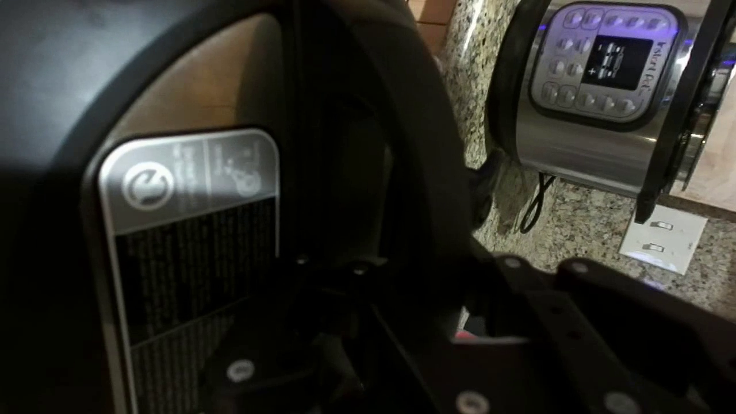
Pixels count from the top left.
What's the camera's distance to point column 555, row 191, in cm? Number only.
89.5
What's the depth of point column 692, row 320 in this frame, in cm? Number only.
10.6
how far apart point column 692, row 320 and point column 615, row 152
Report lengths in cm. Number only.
36.3
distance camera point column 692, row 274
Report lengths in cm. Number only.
78.4
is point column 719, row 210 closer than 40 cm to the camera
No.
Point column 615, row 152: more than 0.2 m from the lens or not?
Yes.
